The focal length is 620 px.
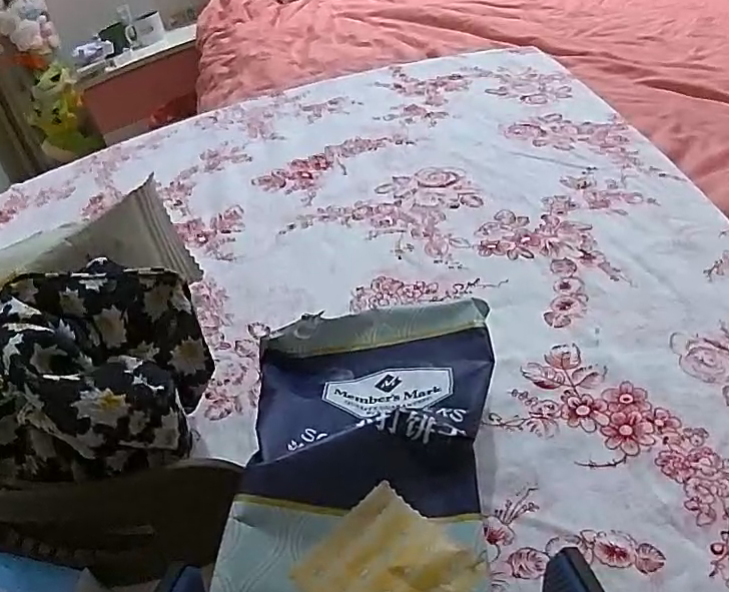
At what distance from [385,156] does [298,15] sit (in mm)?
1422

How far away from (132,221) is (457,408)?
0.381ft

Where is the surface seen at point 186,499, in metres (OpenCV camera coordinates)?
(-0.038, 0.042, 0.123)

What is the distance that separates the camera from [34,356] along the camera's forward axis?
11.2 cm

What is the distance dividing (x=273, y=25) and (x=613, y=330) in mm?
1506

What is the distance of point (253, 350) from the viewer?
187 millimetres

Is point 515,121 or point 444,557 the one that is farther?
point 515,121

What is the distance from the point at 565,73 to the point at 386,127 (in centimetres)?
11.0

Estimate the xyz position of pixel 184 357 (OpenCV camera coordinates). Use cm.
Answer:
(-4.2, 1.3, 14.1)

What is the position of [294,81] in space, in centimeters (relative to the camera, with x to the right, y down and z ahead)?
(-13.0, -41.0, 112.5)

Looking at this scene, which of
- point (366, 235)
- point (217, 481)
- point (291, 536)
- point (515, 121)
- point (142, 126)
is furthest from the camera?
point (142, 126)

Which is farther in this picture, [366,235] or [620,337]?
[366,235]

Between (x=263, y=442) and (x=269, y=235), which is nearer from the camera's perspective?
(x=263, y=442)

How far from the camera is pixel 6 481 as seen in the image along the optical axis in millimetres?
132

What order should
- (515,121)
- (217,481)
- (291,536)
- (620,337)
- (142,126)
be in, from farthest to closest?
(142,126) > (515,121) > (620,337) > (217,481) > (291,536)

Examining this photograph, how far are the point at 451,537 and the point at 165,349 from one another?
0.08m

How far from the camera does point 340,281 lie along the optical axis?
20.4 centimetres

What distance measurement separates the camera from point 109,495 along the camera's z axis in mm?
120

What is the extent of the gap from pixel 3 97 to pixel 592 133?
225.4cm

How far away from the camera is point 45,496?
12.0 cm

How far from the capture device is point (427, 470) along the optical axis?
11.4cm

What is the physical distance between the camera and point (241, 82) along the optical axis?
3.952ft

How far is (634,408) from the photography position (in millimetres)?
144
